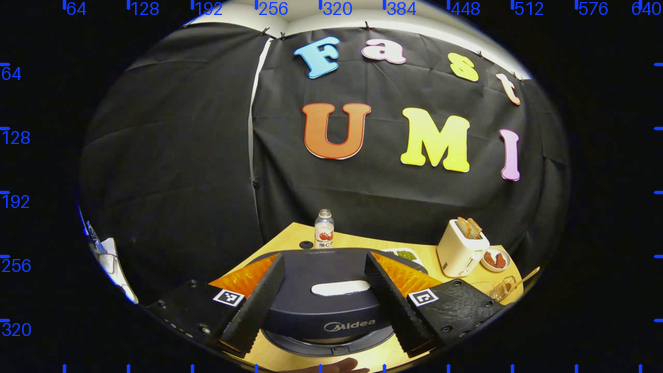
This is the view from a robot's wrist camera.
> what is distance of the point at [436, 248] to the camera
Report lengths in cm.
55.2 cm
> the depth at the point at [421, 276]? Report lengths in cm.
8.7 cm
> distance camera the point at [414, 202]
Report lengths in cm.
67.5 cm
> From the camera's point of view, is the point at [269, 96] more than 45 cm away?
Yes
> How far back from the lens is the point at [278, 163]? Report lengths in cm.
76.2 cm
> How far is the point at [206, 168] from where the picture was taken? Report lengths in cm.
59.4 cm
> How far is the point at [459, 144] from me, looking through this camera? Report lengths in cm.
55.7 cm
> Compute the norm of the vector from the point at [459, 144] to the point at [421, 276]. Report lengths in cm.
76.2 cm
